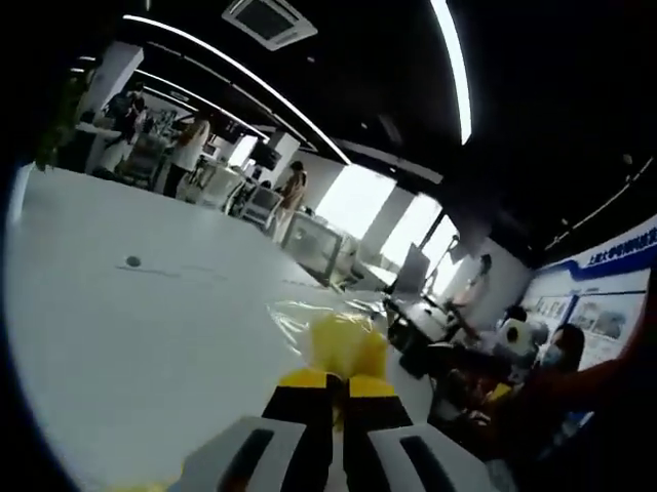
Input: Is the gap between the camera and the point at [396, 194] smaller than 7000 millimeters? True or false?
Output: True
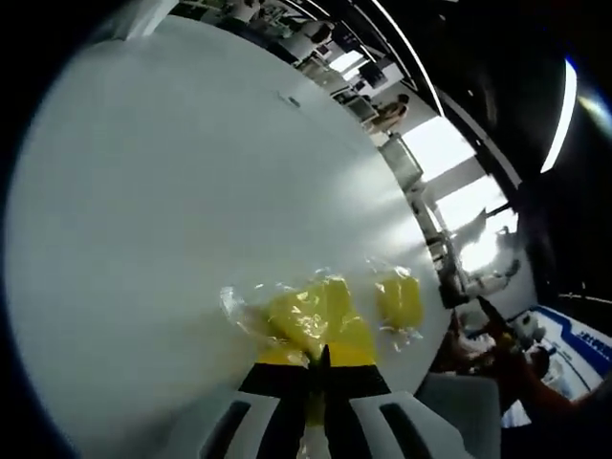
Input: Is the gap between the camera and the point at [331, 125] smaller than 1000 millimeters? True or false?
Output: True
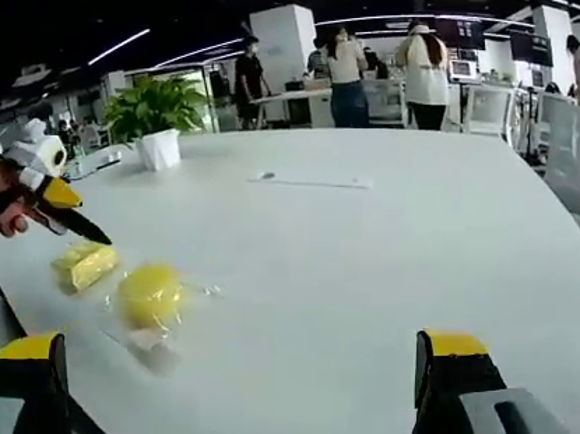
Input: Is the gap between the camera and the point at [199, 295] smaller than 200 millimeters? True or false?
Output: False
